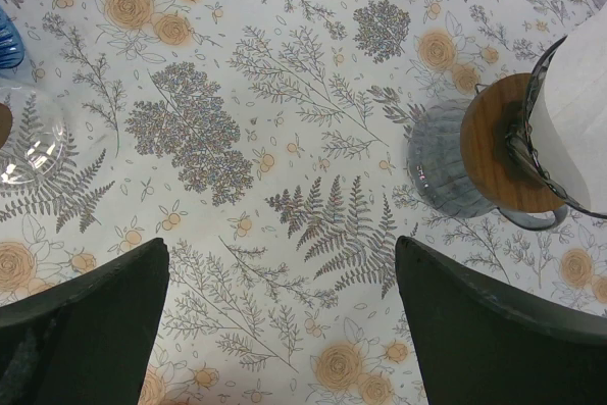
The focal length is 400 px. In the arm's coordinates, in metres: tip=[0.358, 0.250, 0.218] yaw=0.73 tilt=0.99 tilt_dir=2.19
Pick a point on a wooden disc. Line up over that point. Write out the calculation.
Wooden disc: at (501, 182)
Going straight down, the gripper lands at: (245, 245)
Gap right in the image ≈ 0.170 m
Gap up in the image ≈ 0.043 m
Image right, in the arm's axes = (cos(yaw), sin(yaw)) = (cos(0.73), sin(0.73)) = (0.745, 0.667)
Image up, in the arm's axes = (-sin(yaw), cos(yaw)) = (-0.667, 0.745)
Move = gap right × image right + gap up × image up = 0.170 × (0.745, 0.667) + 0.043 × (-0.667, 0.745) = (0.098, 0.145) m
Target = tip + move = (0.358, 0.250) + (0.098, 0.145) = (0.456, 0.395) m
Length of the move = √(0.098² + 0.145²) = 0.175 m
Already lined up (within 0.02 m)? 0.175 ≥ 0.02, so no
